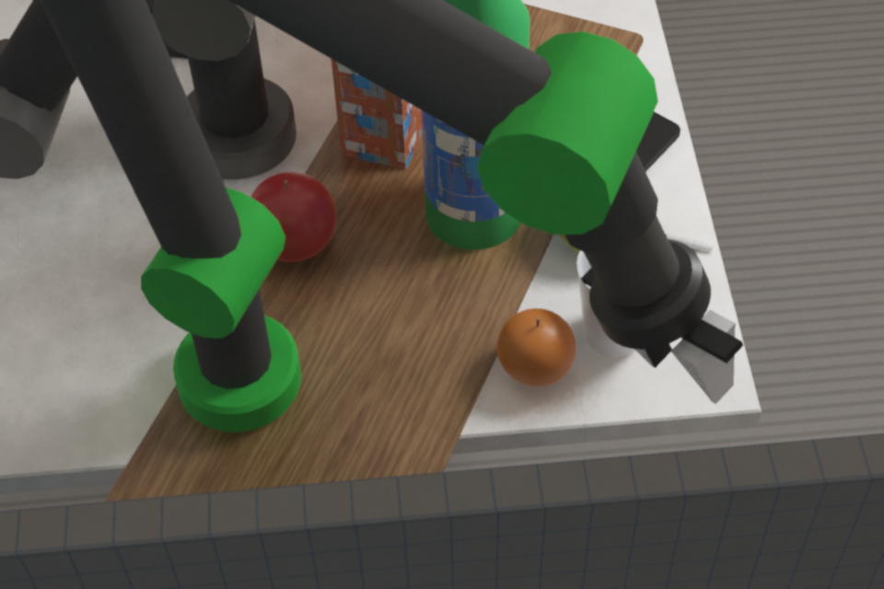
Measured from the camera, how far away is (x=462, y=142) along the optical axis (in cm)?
124.6

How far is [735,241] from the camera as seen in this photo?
2.19 m

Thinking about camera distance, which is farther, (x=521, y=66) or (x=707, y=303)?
(x=707, y=303)

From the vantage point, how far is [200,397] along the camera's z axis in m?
1.23

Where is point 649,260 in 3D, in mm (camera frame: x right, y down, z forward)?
(123, -20, 907)

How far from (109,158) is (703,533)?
0.93 metres

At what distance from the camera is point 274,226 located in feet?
3.75

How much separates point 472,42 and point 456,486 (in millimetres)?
308

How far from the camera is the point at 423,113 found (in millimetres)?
1263

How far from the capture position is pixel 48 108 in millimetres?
1320

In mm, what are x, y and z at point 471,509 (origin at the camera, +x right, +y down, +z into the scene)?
(12, 85, 608)

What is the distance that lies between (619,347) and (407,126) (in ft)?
0.94

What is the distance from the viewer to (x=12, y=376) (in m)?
1.29

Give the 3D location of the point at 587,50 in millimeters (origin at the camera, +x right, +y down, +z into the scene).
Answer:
(80, -135, 846)

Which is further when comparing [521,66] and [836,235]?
[836,235]

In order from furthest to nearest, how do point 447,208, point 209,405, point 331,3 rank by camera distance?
point 447,208
point 209,405
point 331,3

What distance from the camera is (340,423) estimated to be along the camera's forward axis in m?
1.25

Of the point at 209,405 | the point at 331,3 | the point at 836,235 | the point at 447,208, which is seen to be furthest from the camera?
the point at 836,235

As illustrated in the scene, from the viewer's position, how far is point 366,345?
4.251 feet

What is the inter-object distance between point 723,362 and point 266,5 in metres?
0.36

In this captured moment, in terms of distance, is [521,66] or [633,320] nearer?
[521,66]

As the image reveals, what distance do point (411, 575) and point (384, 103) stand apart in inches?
30.11

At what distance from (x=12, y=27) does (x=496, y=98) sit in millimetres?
866
